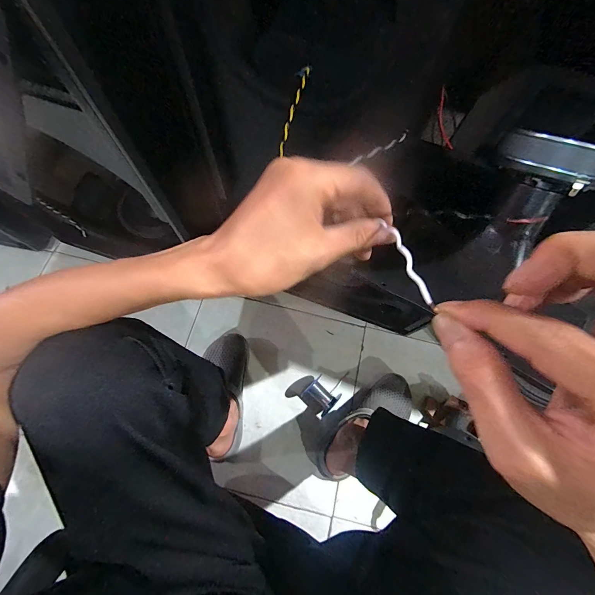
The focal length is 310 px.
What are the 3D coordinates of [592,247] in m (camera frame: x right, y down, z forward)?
(0.100, -0.017, 0.104)

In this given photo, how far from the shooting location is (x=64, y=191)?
2.290ft

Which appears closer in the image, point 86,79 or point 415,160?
point 86,79

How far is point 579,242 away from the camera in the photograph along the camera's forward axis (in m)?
0.107

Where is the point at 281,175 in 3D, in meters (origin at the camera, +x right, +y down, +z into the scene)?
(-0.010, -0.071, 0.176)

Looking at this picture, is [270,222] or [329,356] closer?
[270,222]

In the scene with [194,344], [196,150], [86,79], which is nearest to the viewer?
[86,79]

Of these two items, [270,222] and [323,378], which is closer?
[270,222]

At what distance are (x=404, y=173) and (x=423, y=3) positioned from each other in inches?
6.32

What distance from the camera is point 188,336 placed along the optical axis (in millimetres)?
712

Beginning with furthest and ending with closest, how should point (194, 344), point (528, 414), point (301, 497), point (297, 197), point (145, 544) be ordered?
point (194, 344), point (301, 497), point (145, 544), point (297, 197), point (528, 414)

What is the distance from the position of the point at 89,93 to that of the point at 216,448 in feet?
1.807

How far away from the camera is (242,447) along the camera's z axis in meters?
0.649

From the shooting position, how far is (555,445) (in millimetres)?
114

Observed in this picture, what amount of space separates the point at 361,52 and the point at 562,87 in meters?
0.206

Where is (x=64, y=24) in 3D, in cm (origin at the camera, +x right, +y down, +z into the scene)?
(-16.0, -18.7, 20.5)

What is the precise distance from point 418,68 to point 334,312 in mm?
488

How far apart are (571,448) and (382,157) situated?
0.355 metres

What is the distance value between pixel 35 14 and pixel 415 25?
32.9cm

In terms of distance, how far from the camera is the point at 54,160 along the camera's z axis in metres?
0.636

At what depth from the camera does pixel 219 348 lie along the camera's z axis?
0.658 m

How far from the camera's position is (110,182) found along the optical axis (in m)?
0.753

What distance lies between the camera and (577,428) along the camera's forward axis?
112 millimetres
